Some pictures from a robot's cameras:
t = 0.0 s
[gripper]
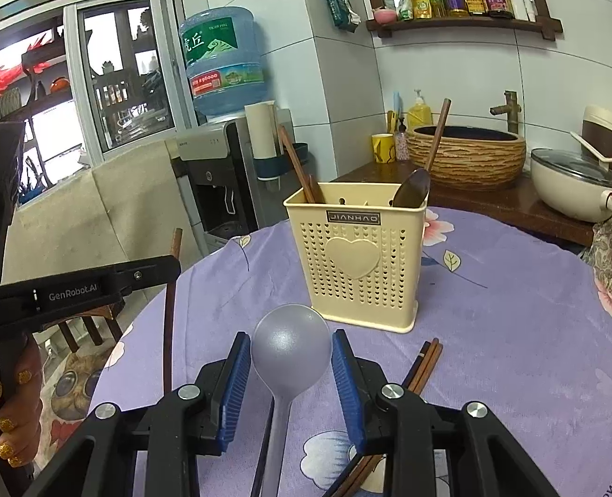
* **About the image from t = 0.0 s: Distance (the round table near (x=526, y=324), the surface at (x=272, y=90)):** 101.1cm
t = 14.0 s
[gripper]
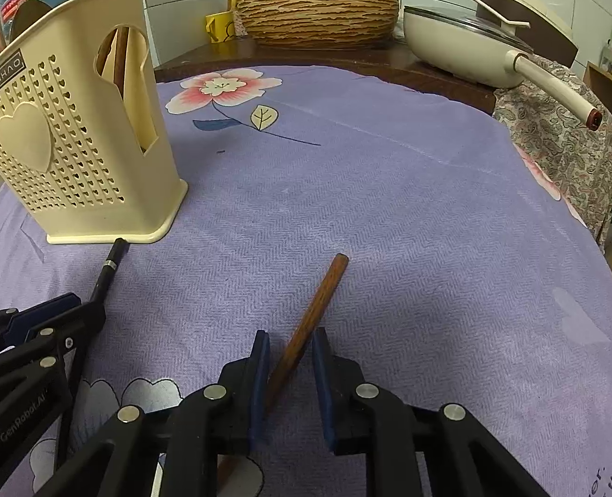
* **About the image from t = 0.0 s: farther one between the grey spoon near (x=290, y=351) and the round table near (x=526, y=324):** the round table
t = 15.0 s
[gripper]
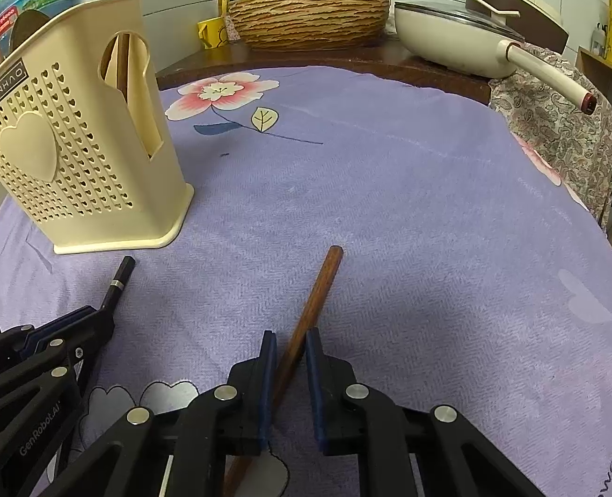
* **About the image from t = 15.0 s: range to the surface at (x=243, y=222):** 17.7cm
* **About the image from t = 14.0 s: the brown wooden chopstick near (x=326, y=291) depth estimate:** 13.7cm
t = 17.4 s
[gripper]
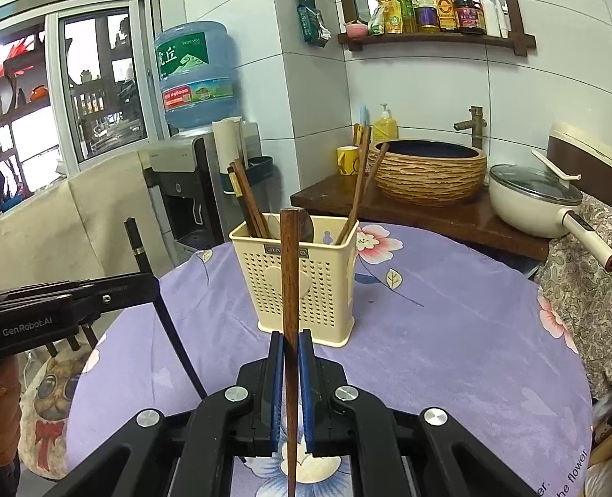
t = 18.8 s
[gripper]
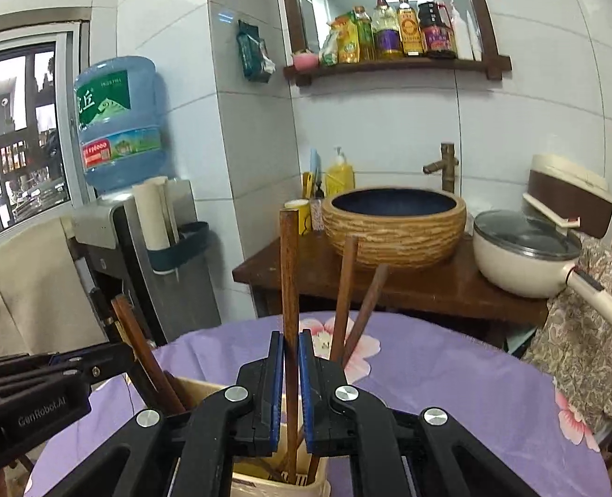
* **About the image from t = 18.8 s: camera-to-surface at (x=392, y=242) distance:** 58.2cm
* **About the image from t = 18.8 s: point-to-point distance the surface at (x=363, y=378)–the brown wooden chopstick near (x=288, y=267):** 32.6cm
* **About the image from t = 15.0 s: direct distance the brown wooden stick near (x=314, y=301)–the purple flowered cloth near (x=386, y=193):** 9.2cm
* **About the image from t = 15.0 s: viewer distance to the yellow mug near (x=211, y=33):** 67.4cm
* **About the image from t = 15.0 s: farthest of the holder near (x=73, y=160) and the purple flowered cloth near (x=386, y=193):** the purple flowered cloth
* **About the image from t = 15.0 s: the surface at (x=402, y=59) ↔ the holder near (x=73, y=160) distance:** 57.6cm
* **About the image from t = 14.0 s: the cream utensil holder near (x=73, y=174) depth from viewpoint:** 12.4cm
